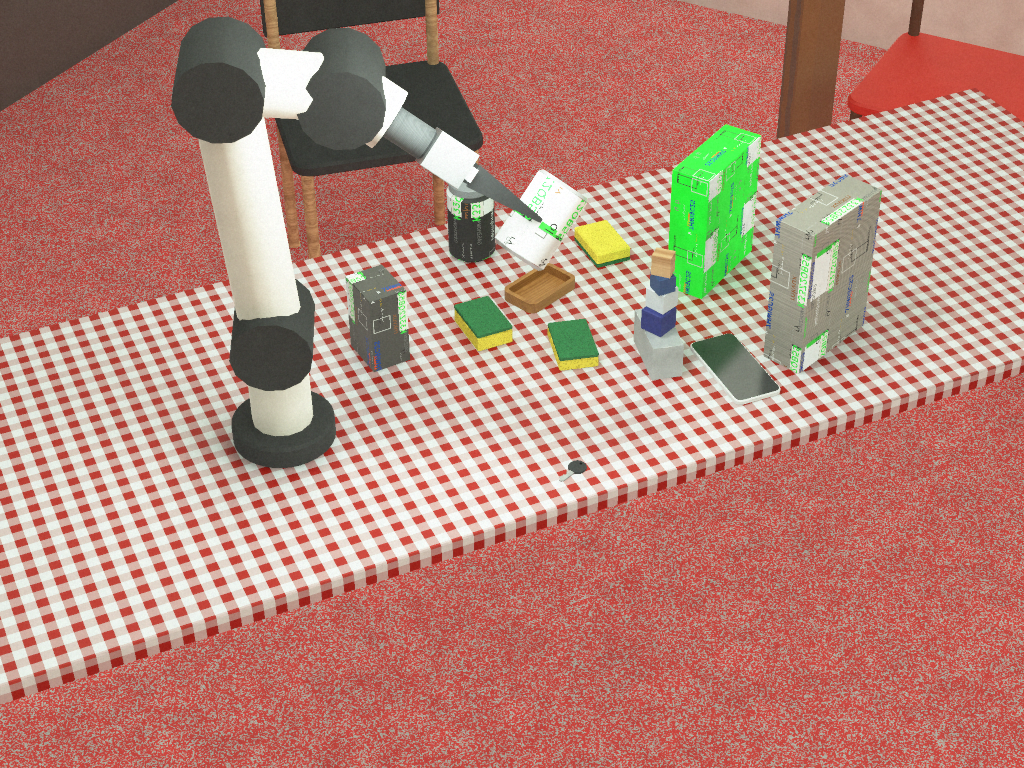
The distance from the camera to the block seen at (663, 262) is 2.45 m.
The vector from the sponge seen at (602, 243) to the block seen at (663, 262) has a length of 0.32 m.
Between the sponge seen at (602, 243) and point (942, 31), the one lying at greater depth is point (942, 31).
The distance from the camera to the jar seen at (470, 224) is 2.72 m.
The range from the camera to point (596, 347) is 2.55 m.
The depth of point (249, 37) is 2.10 m.
In the real scene, the jar seen at (470, 224) and point (383, 313) are separated by 0.29 m, point to point.
